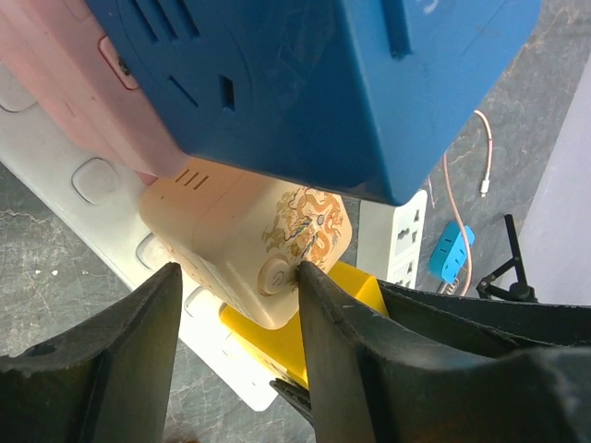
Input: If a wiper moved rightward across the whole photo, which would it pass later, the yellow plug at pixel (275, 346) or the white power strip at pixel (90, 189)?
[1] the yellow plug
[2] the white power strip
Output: [1] the yellow plug
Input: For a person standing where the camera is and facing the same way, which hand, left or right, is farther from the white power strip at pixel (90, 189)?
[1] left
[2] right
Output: [2] right
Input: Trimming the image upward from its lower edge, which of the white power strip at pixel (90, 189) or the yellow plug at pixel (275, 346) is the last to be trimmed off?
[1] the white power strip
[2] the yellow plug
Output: [1] the white power strip
